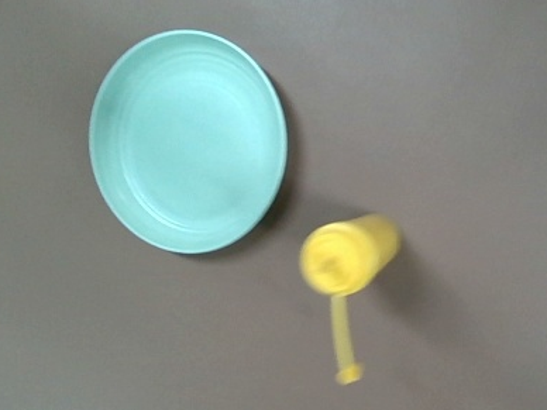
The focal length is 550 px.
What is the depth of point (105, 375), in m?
0.58
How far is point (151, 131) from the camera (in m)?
0.52
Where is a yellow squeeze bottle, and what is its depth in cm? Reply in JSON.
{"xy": [344, 254], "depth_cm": 34.1}
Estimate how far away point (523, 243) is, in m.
0.45
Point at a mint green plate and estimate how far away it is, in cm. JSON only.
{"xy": [188, 128], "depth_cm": 51.1}
